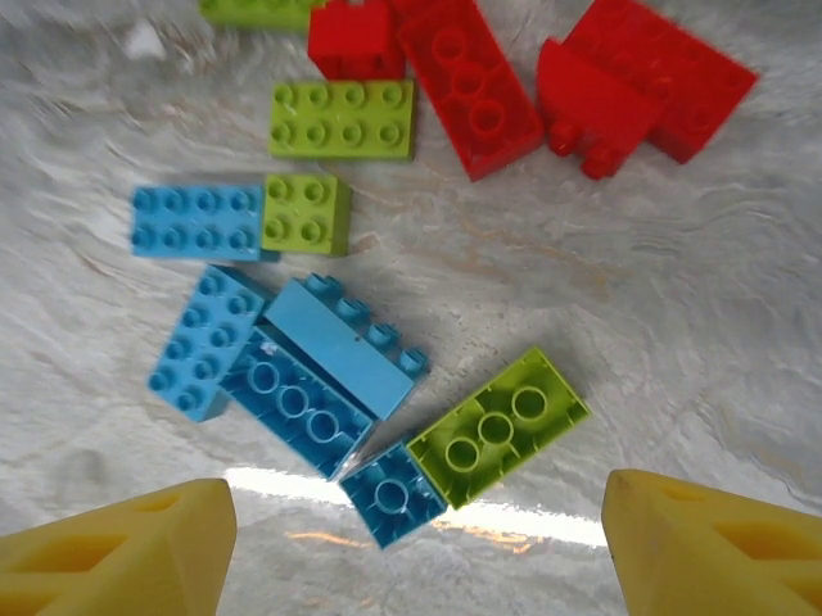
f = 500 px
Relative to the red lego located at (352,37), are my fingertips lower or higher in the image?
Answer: In the image, the fingertips appear lower than the red lego located at (352,37).
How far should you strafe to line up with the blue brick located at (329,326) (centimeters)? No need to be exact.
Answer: Just about 3 centimeters left.
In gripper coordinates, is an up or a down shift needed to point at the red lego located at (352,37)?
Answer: Go up.
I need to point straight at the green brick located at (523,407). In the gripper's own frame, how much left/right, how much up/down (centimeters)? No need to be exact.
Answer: Shift 4 centimeters right and 4 centimeters down.
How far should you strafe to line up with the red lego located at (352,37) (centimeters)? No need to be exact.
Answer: Just about 2 centimeters left.
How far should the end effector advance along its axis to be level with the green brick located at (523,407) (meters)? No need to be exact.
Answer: Roughly 0.09 meters.
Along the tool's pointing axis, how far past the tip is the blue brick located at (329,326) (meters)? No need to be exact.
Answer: 0.10 meters in the pointing direction.
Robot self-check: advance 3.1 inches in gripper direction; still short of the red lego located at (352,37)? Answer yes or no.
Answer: Yes
